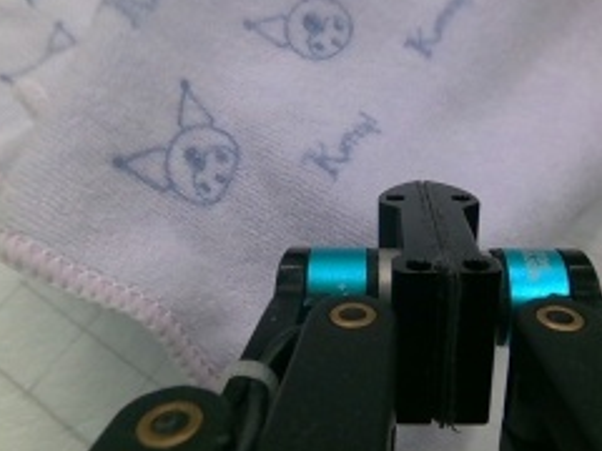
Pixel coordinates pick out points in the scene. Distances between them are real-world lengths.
Pixel <1, 161> lies at a distance from pixel <588, 224> of about 7 in.
Between pixel <99, 364> and pixel <487, 429>, the distance is 4 in.
In this photo, of pixel <487, 429> and pixel <588, 224>, the one closer to the camera is pixel <487, 429>.
